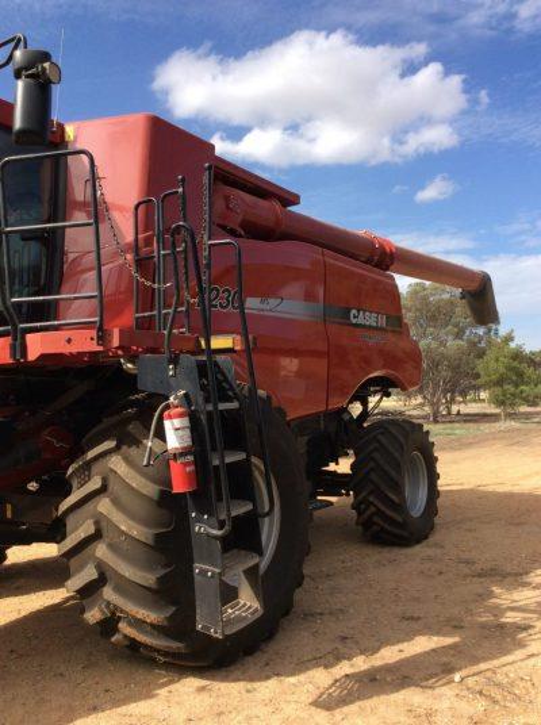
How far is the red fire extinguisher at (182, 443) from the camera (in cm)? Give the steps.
Endpoints: (174, 402), (185, 494)
Physical span ≈ 40.4 cm
Span in the image = sqrt((185 - 174)^2 + (494 - 402)^2) = 93 px
Focal length ≈ 700 px
Distance = focal length * physical span / span in the image = 700 * 40.4 / 93 = 304.1 cm
